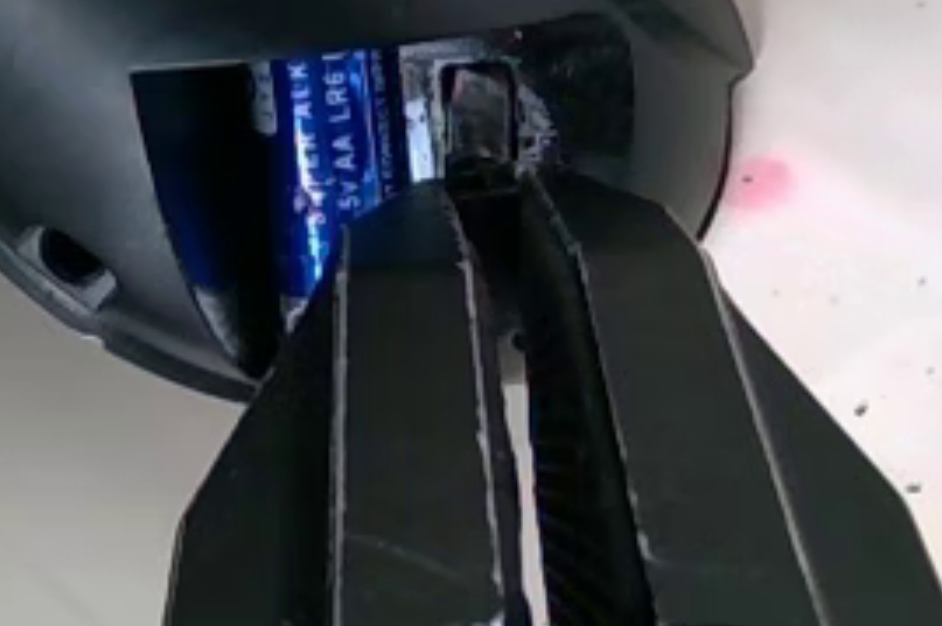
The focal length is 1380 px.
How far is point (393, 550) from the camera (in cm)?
6.2
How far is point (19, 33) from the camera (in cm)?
10.1
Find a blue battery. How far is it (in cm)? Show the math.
Pixel: (323, 106)
Endpoints: (271, 191), (399, 174)
Span in pixels = √((399 − 271)² + (191 − 174)²) = 129 px
Physical span ≈ 1.1 cm
Distance = focal length × physical span ÷ span in pixels = 1380 × 1.1 ÷ 129 = 11.8 cm
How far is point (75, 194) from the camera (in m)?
0.106
